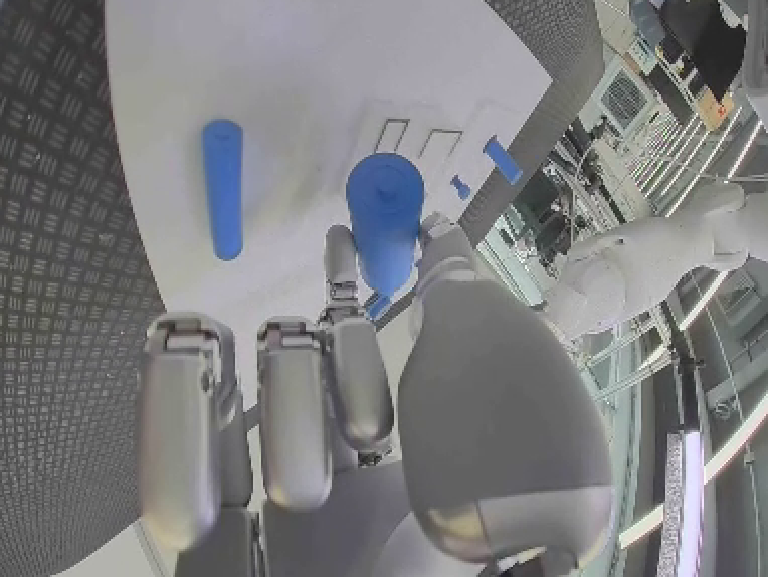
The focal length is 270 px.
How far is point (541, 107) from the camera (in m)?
0.313
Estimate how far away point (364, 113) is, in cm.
12.9
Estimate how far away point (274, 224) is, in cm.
14.0
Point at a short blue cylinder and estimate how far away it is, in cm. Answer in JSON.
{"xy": [220, 137], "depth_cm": 7.4}
